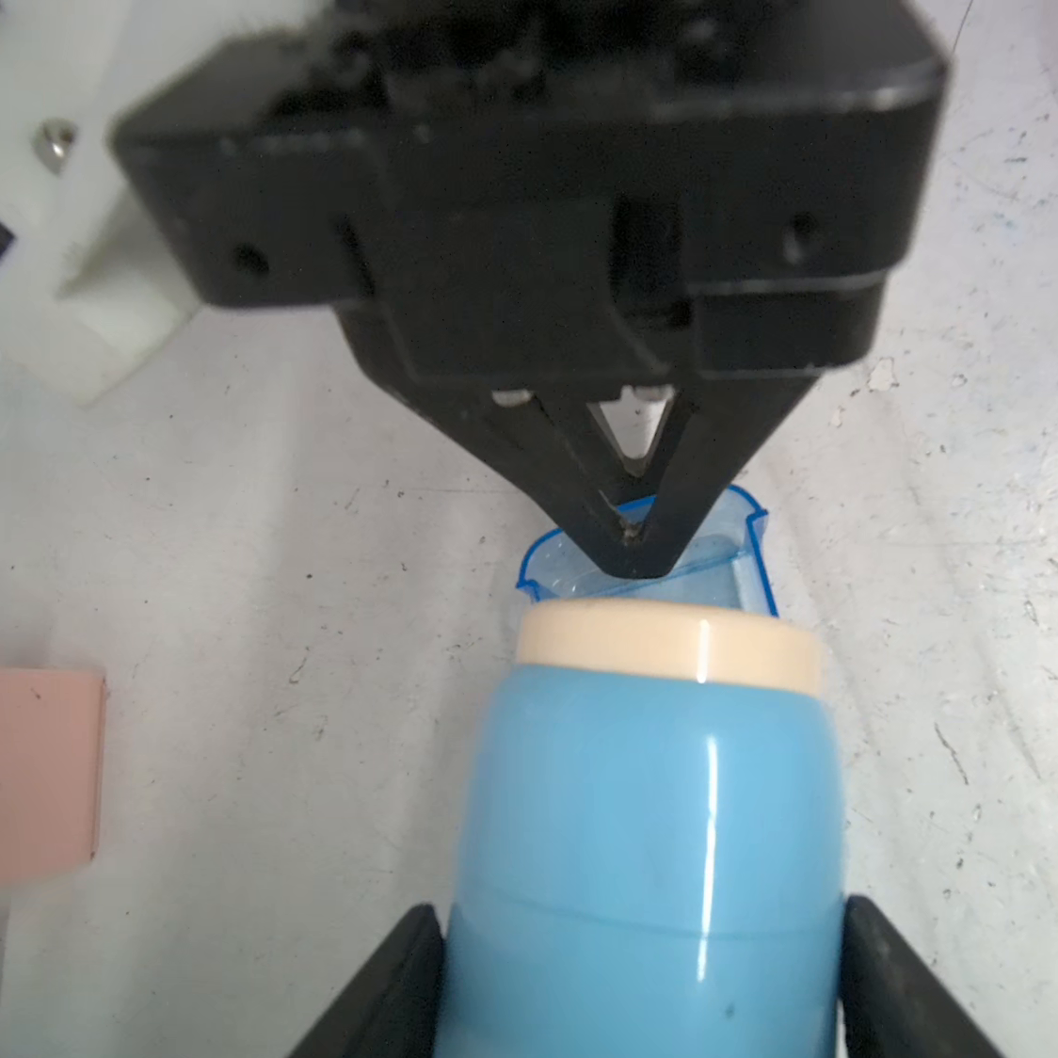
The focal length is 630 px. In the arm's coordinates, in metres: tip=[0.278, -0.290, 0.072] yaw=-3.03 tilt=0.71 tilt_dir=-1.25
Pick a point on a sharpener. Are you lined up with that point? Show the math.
Sharpener: pixel (647, 830)
Where the gripper would land, going straight down: (616, 926)
Error right in the image ≈ 0.009 m
Error up in the image ≈ 0.017 m
Image right, in the arm's axes = (cos(yaw), sin(yaw)) = (cos(-3.03), sin(-3.03)) = (-0.994, -0.111)
Image up, in the arm's axes = (-sin(yaw), cos(yaw)) = (0.111, -0.994)
Move = error right × image right + error up × image up = 0.009 × (-0.994, -0.111) + 0.017 × (0.111, -0.994) = (-0.007, -0.018) m
Target = tip + move = (0.278, -0.290) + (-0.007, -0.018) = (0.271, -0.308) m
Length of the move = √((-0.007)² + (-0.018)²) = 0.019 m
Lined up (within 0.02 m)? 0.019 < 0.02, so yes
